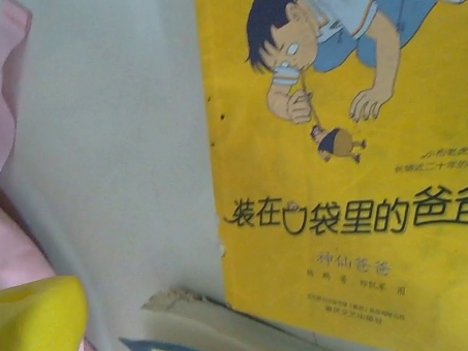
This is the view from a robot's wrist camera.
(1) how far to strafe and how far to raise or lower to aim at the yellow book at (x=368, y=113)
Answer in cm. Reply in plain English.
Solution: Correction is 3.2 centimeters to the right and 1.3 centimeters up.
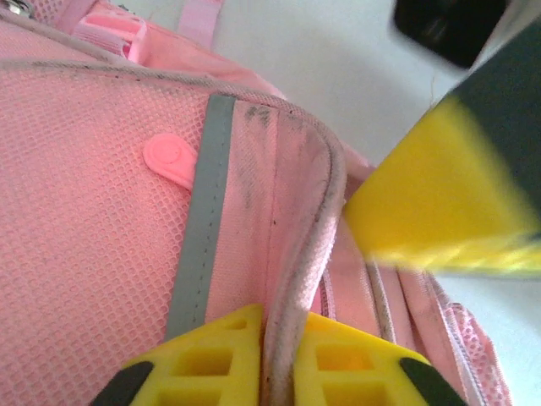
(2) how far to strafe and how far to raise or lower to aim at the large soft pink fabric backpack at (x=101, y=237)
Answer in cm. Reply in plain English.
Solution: Correction is 4.9 centimeters to the left and 2.3 centimeters up.
